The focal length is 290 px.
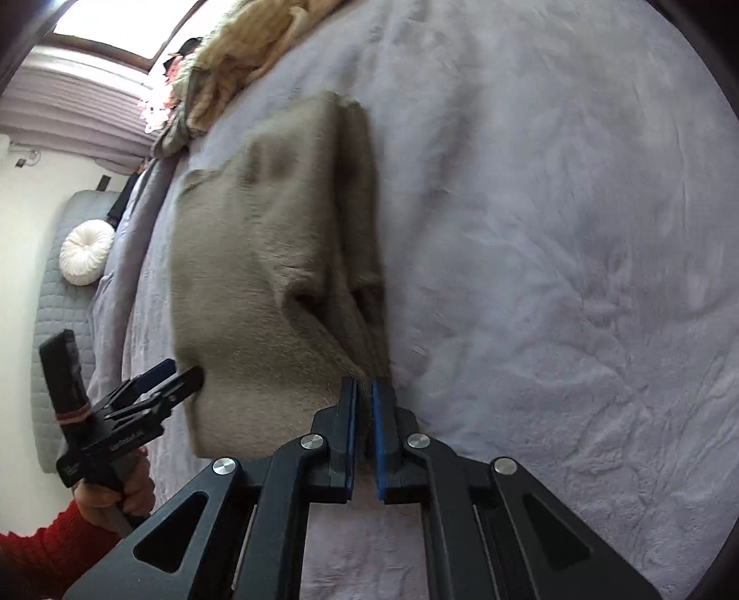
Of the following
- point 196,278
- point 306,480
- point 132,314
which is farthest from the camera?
point 132,314

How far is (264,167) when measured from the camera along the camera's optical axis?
174 millimetres

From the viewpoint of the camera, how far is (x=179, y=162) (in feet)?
1.697

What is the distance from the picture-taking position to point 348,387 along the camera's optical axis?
0.108 metres

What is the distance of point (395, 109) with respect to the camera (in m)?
0.148

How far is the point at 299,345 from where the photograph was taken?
13.3 centimetres

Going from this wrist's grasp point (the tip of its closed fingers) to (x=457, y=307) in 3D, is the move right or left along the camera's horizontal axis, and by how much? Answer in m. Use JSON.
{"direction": "right", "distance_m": 0.038}

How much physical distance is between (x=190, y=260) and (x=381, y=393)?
199mm

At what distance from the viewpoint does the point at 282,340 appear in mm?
139

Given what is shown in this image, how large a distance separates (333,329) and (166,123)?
131.1cm

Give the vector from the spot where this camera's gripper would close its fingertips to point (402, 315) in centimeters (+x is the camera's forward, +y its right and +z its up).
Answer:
(0.2, 1.7, 3.6)

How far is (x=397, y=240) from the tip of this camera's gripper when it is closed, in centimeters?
7.6

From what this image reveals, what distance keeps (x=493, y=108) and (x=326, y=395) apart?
168 mm

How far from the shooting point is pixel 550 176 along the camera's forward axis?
3.42 inches

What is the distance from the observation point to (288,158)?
160 millimetres

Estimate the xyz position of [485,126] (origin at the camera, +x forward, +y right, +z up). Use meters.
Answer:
(0.112, 0.062, 0.096)

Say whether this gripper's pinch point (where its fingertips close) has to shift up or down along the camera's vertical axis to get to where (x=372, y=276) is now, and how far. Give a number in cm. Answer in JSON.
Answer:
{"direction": "up", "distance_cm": 5.6}

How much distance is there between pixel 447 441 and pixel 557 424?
45 millimetres

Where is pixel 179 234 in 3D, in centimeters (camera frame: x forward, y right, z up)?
(22.7, -17.8, 7.8)

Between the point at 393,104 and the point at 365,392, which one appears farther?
the point at 393,104

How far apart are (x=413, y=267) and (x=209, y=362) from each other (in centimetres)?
15.0

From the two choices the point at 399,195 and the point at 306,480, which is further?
the point at 399,195

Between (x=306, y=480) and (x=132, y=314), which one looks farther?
(x=132, y=314)

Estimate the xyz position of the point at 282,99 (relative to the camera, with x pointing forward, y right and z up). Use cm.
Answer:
(22.8, -8.5, 22.6)

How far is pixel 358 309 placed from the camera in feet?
0.458

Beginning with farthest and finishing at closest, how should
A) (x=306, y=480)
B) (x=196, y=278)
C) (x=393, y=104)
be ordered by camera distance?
1. (x=196, y=278)
2. (x=393, y=104)
3. (x=306, y=480)
